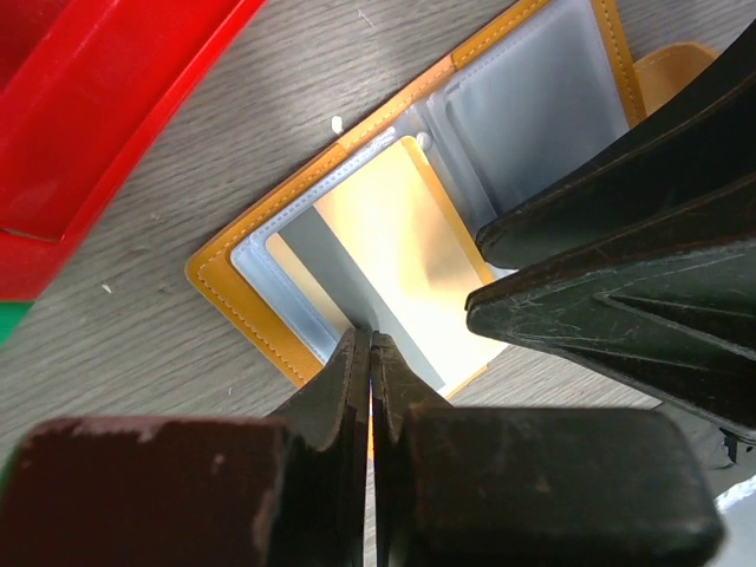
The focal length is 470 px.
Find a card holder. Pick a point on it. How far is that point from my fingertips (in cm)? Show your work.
Where the fingertips would meet: pixel (368, 343), depth ~ 14.9 cm
Card holder: pixel (539, 91), depth ~ 15.1 cm
Ahead = object depth - fingertip depth = 15.1 - 14.9 = 0.2 cm
Right of the fingertips ~ 5.6 cm
Down from the fingertips ~ -8.2 cm
Total distance = sqrt(ahead**2 + right**2 + down**2) = sqrt(0.2**2 + 5.6**2 + (-8.2)**2) = 9.9 cm
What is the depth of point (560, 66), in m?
0.151
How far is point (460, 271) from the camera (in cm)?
16.2
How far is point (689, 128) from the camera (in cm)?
11.3
